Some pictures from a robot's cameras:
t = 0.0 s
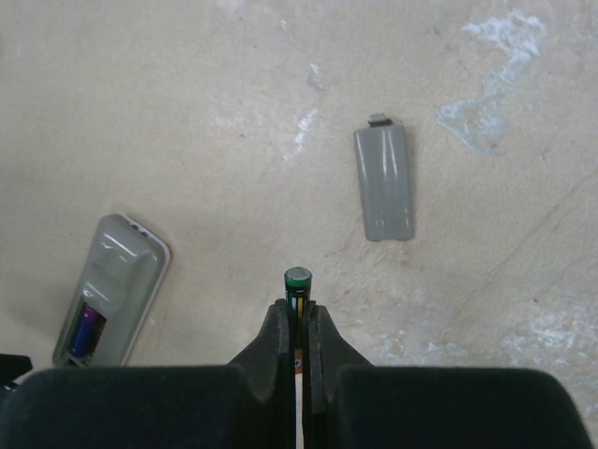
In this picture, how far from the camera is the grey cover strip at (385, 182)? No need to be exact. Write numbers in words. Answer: Nineteen centimetres.
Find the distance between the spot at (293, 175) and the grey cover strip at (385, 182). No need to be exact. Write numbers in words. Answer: Five centimetres.
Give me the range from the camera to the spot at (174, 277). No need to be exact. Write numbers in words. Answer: Twenty-six centimetres.
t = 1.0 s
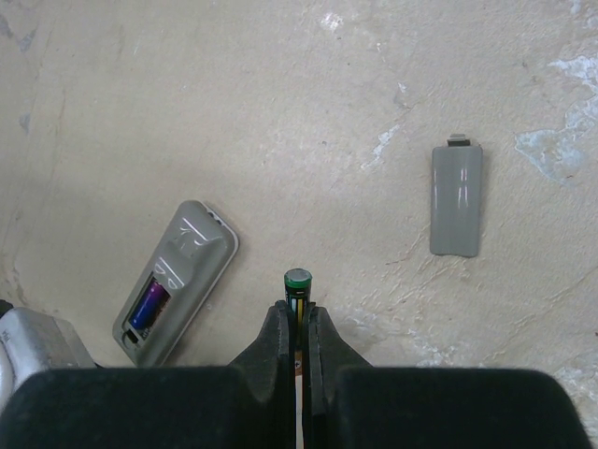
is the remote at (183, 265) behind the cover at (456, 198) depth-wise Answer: Yep.
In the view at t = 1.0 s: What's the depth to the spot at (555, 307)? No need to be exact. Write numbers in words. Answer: Nineteen centimetres.
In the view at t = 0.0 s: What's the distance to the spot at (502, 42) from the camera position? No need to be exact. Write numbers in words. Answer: Seventeen centimetres.
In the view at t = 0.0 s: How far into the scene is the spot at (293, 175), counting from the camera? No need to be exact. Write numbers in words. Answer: Twenty-two centimetres.
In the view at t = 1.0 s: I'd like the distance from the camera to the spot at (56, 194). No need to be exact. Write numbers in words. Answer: Thirty-six centimetres.
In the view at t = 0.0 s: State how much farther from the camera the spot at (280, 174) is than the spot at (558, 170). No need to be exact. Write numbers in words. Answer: Five centimetres.
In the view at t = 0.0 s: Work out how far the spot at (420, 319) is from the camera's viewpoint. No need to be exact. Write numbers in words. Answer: Twenty-one centimetres.
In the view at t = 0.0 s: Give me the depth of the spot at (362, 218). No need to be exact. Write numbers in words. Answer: Twenty-one centimetres.
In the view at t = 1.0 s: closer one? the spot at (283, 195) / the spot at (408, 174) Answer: The spot at (408, 174).
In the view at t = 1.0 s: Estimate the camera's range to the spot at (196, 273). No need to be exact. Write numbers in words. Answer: Twenty-seven centimetres.
